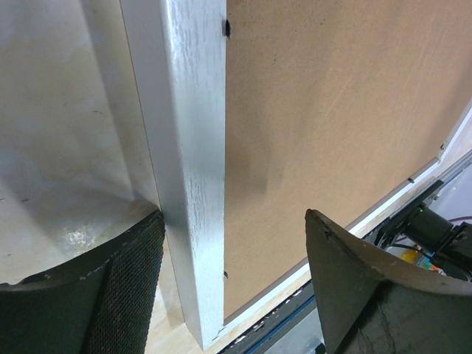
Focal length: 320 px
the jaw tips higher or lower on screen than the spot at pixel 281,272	higher
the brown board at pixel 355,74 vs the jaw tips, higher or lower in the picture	higher
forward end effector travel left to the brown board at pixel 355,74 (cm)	8.0
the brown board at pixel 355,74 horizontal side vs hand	right
